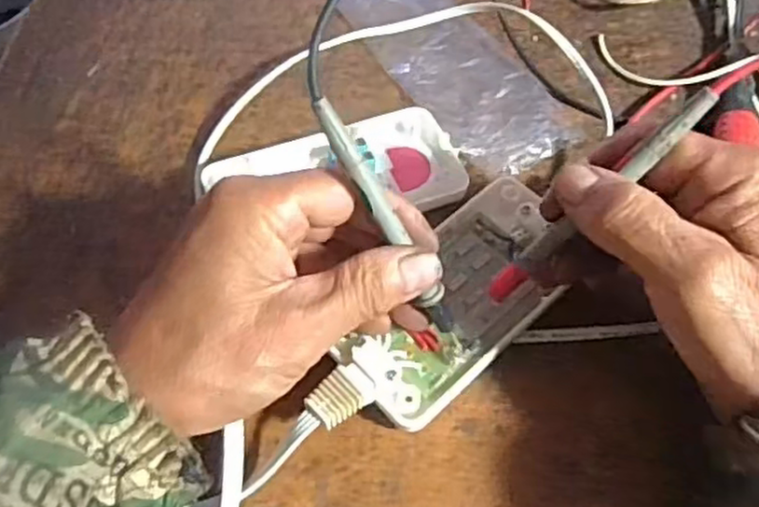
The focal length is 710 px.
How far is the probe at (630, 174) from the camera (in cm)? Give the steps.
Opposite edges: (491, 296), (716, 93)
Actual span: about 11.5 cm
Span in pixels = sqrt((716 - 491)^2 + (296 - 93)^2) = 303 px
Depth = focal length * actual span / span in pixels = 710 * 11.5 / 303 = 26.9 cm
